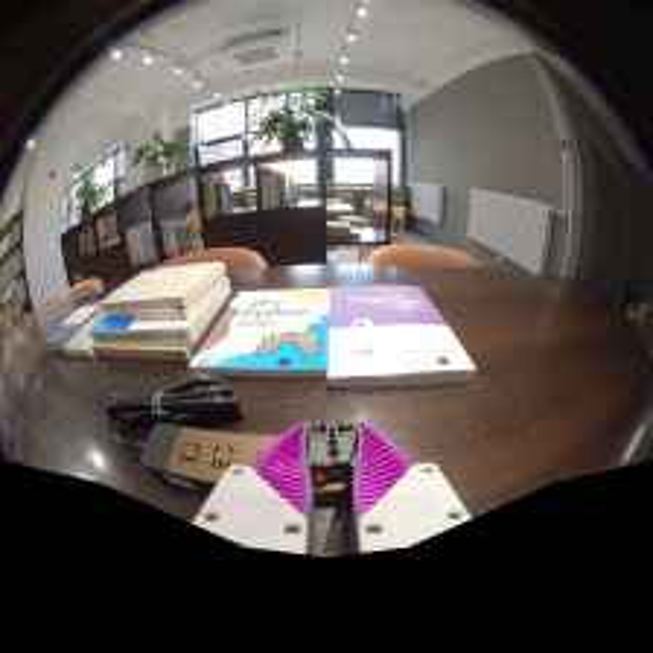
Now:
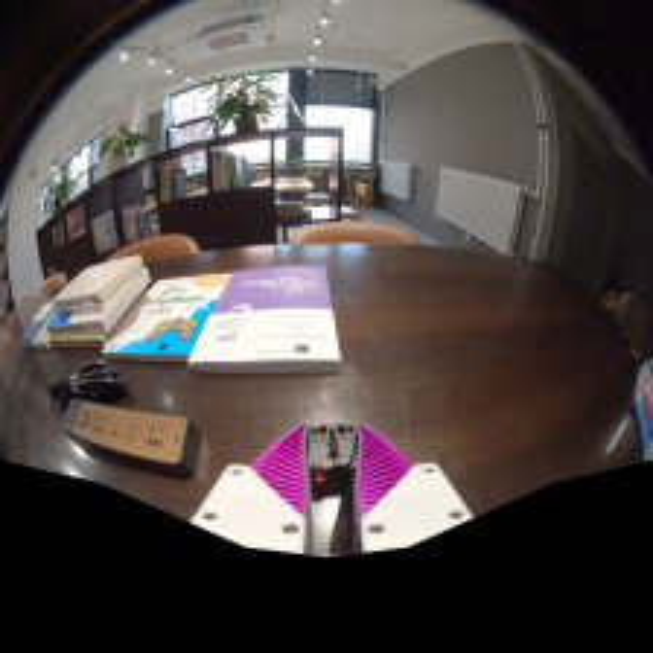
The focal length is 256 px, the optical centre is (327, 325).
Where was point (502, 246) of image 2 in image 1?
[534, 266]
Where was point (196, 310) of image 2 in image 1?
[309, 324]
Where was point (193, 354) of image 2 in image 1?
[330, 369]
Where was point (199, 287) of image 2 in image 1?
[298, 300]
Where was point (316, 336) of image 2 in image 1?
[449, 350]
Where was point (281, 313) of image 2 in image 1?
[405, 329]
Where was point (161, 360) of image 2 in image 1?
[286, 375]
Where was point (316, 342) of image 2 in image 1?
[452, 355]
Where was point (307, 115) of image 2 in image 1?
[336, 136]
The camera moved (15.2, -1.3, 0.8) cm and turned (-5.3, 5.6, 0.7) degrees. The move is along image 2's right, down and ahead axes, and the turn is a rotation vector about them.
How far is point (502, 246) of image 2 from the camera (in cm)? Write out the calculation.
In image 1: (534, 266)
Lens distortion: too large to triangulate
Estimated depth ~ 195.0 cm
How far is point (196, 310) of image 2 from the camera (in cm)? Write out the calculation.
In image 1: (309, 324)
Lens distortion: too large to triangulate
Estimated depth ~ 39.3 cm
